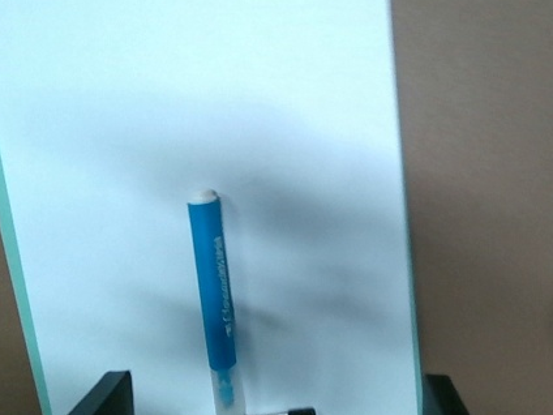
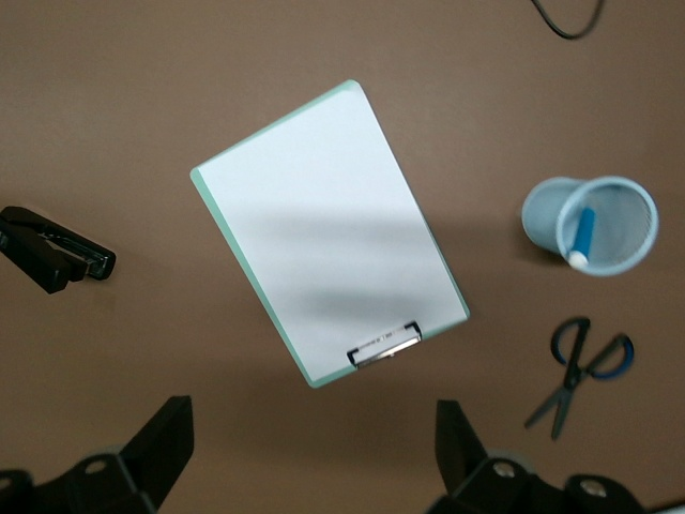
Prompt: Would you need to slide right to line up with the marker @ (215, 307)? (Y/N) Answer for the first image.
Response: N

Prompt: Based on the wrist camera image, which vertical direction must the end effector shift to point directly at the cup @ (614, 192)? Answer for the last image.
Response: Up, in the image.

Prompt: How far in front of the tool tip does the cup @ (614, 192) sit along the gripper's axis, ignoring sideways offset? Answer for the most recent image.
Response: The cup @ (614, 192) is 0.246 metres ahead.

